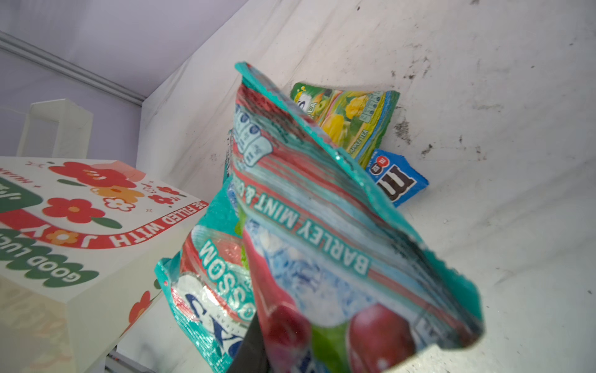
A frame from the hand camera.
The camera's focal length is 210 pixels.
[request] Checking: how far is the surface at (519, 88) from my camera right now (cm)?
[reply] Approx. 18.9 centimetres.
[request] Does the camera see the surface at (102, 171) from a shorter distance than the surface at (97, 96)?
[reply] Yep.
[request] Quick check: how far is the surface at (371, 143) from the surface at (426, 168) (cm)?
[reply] Approx. 6.1 centimetres.
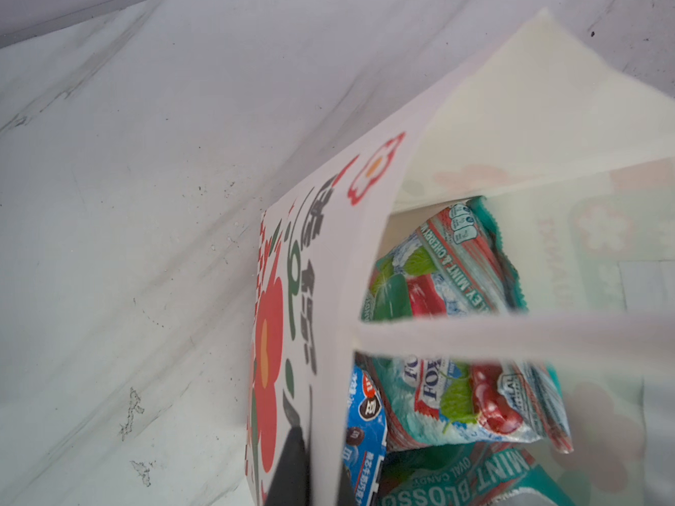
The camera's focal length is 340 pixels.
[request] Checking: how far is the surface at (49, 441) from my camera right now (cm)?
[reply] Approx. 32.8 centimetres.
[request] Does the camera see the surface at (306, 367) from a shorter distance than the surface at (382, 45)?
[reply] Yep.
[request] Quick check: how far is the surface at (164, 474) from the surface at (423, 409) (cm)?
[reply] Approx. 29.4 centimetres.
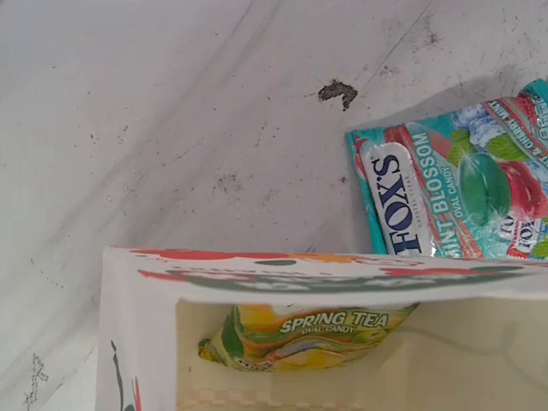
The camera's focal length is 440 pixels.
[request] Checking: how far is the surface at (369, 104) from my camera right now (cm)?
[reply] Approx. 41.5 centimetres.
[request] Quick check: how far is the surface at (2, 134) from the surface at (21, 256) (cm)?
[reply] Approx. 12.1 centimetres.
